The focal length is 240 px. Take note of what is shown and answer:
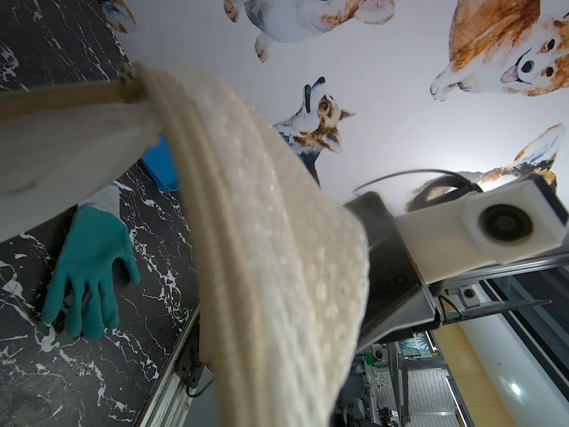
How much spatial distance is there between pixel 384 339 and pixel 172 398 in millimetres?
450

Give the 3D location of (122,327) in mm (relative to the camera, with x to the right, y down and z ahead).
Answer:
(-263, 173, 385)

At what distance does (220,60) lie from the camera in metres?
0.576

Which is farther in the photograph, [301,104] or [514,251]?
[301,104]

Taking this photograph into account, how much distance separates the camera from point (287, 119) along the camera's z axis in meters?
0.619

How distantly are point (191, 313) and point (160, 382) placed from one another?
511 millimetres

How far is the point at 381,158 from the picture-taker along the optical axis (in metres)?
0.629

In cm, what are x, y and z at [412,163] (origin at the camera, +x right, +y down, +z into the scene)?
(33.0, -12.2, 62.2)

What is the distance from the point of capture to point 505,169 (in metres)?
0.599

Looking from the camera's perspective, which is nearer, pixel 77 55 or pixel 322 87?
pixel 77 55

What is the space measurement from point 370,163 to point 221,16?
1.602ft

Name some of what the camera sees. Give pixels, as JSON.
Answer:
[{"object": "bag", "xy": [278, 241]}]

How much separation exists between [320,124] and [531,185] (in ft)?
1.705

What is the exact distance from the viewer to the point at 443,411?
0.068 metres

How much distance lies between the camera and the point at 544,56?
498mm

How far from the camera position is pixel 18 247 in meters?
0.289

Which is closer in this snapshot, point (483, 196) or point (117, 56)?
point (483, 196)

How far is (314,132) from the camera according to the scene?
2.054 ft
